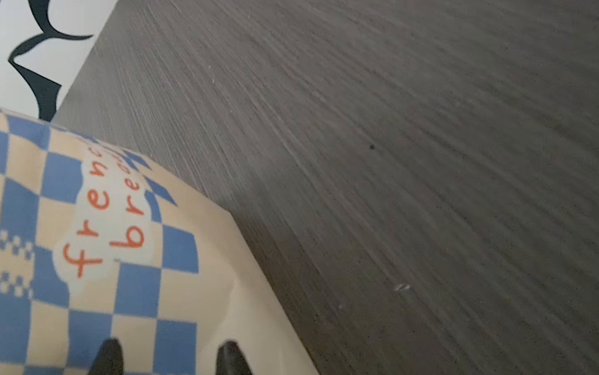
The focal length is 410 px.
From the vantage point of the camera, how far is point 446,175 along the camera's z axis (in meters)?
0.188

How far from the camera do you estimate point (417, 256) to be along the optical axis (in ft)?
0.614

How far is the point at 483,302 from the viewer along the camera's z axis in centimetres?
17.2

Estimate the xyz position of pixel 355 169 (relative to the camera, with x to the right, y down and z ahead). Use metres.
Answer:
(0.024, -0.009, 0.212)

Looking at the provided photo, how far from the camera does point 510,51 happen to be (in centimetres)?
18.5

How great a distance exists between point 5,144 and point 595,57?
0.631 ft

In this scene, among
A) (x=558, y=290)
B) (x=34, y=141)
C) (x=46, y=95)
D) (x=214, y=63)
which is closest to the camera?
(x=34, y=141)

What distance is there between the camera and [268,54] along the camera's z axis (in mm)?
269

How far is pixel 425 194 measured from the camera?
7.51 inches

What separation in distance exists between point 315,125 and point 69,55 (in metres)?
0.501

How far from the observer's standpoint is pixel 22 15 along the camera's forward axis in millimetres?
476

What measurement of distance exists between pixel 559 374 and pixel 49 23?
2.011 feet

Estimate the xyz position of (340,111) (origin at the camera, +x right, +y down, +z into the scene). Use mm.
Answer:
(19, -37, 224)

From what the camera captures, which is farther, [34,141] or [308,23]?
[308,23]

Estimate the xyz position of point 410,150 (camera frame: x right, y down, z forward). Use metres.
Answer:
(0.045, -0.016, 0.199)

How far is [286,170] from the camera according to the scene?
0.235 meters

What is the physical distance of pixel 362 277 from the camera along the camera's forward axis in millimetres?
197

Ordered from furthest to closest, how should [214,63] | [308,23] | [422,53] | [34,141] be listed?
[214,63] > [308,23] > [422,53] > [34,141]

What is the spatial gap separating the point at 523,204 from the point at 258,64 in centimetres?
16.2

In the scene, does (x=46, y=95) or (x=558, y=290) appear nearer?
(x=558, y=290)

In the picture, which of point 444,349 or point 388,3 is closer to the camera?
point 444,349

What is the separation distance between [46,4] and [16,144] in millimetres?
529
